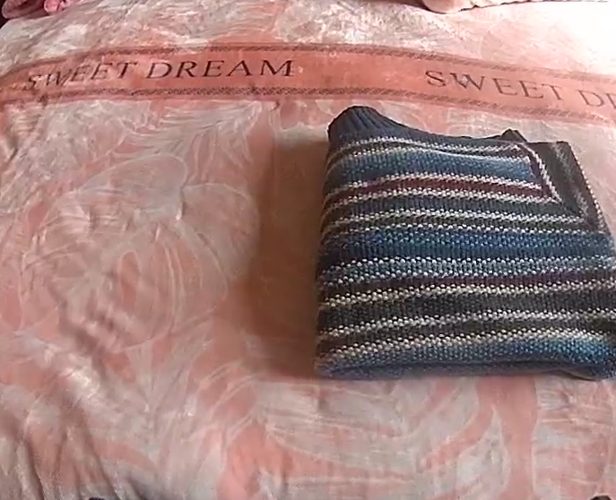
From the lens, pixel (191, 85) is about 695 millimetres away.
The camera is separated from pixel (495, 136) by 579 millimetres.
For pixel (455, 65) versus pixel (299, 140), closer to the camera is pixel (299, 140).
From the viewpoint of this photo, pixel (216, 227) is 524 millimetres away.
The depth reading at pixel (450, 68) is 703 millimetres.
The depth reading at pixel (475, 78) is 687 millimetres.
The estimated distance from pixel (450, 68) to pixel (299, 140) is 254 millimetres.
